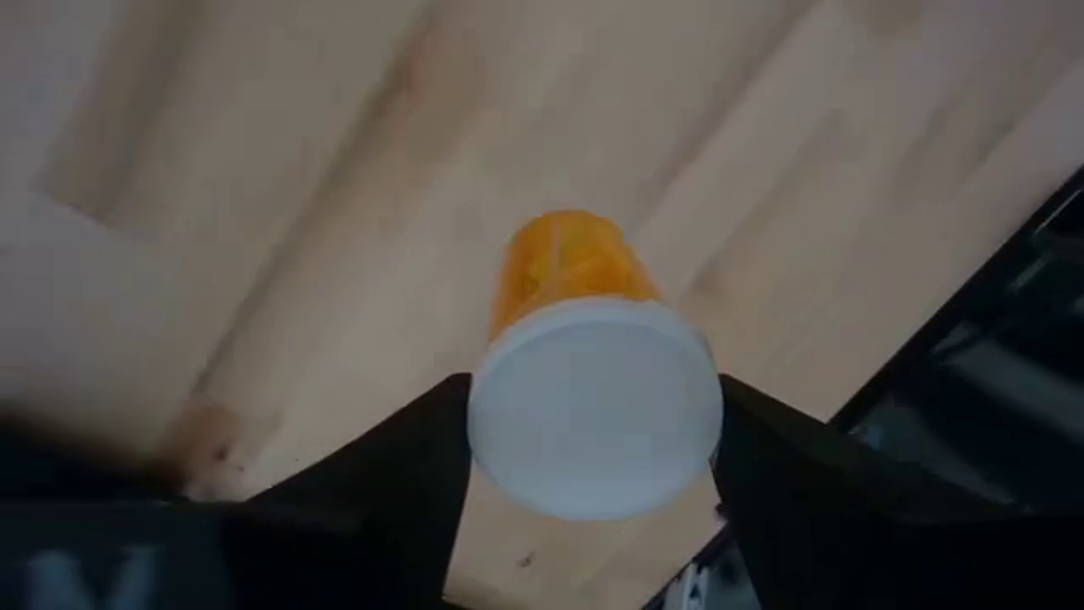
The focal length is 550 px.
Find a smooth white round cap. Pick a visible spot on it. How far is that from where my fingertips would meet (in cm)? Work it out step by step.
Where the fingertips would meet: at (596, 406), depth: about 11.0 cm
Smooth white round cap: at (597, 395), depth: about 9.0 cm
Forward = object depth - fingertip depth = 9.0 - 11.0 = -2.0 cm
Right of the fingertips: about -0.2 cm
Down from the fingertips: about -0.5 cm
Straight-line distance = sqrt(forward^2 + right^2 + down^2) = sqrt((-2.0)^2 + (-0.2)^2 + (-0.5)^2) = 2.1 cm
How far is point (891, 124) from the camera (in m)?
0.285
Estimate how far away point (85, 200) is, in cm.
23.6
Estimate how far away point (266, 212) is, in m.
0.251
